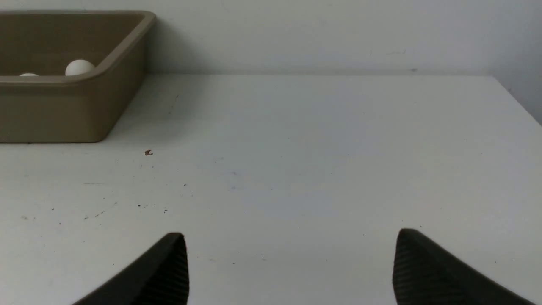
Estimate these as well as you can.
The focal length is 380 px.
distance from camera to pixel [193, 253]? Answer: About 305 mm.
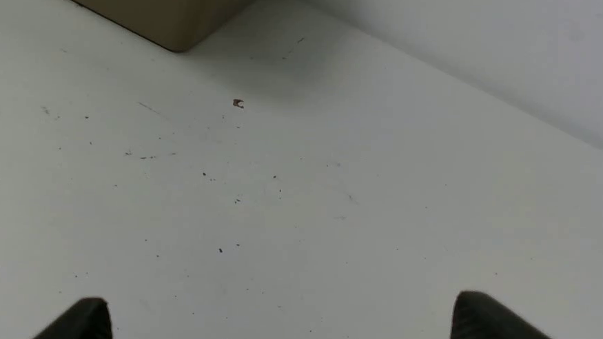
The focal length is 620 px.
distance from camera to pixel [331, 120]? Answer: About 452 mm.
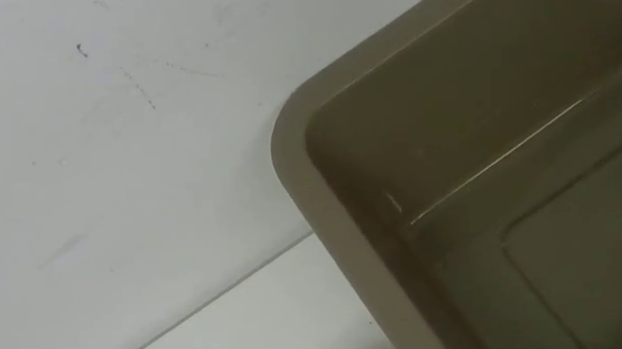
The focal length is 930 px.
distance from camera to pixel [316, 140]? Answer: About 368 mm.
